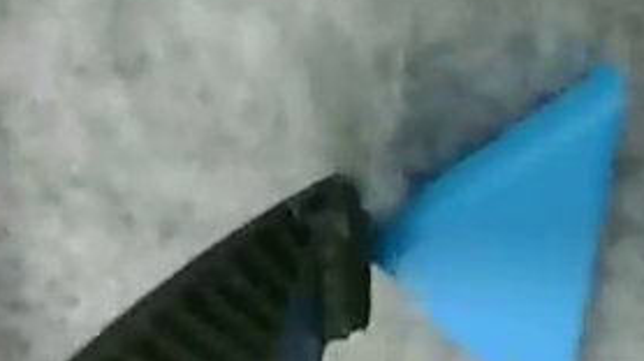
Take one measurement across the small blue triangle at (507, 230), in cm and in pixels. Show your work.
Actual span ≈ 2.2 cm
Edge pixels: (401, 209), (599, 248)
Span in the image = √((599 − 401)² + (248 − 209)²) = 202 px
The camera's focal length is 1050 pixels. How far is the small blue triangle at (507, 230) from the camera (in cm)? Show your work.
Depth = focal length × actual span / span in the image = 1050 × 2.2 / 202 = 11.4 cm
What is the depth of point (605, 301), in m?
0.124
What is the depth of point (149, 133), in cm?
11.6
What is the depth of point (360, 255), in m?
0.113
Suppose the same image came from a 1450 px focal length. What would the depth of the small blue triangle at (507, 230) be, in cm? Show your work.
Depth = focal length × actual span / span in the image = 1450 × 2.2 / 202 = 15.8 cm
